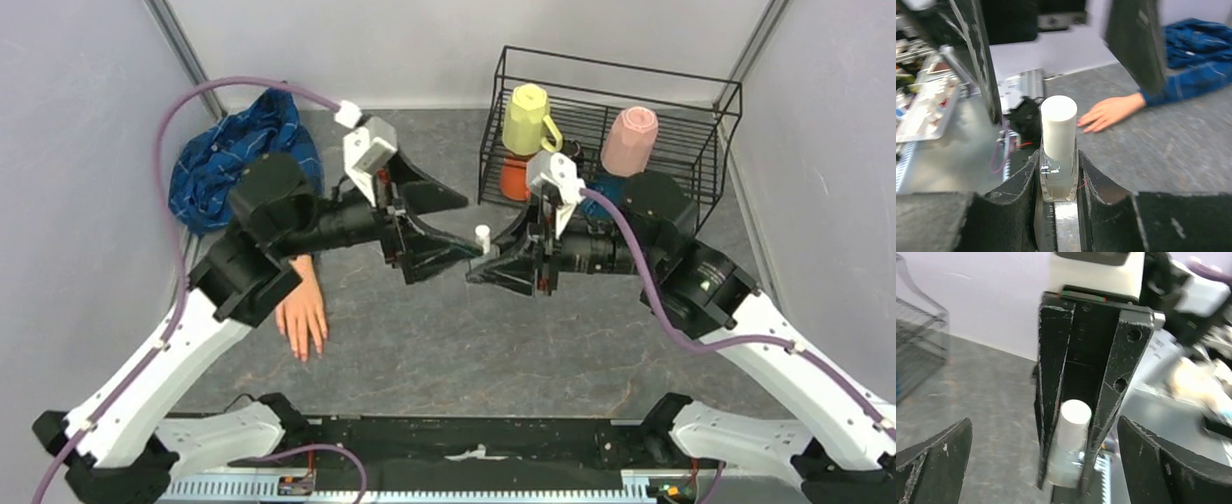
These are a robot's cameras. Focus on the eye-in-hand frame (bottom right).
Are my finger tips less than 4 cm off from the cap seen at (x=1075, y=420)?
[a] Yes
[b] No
a
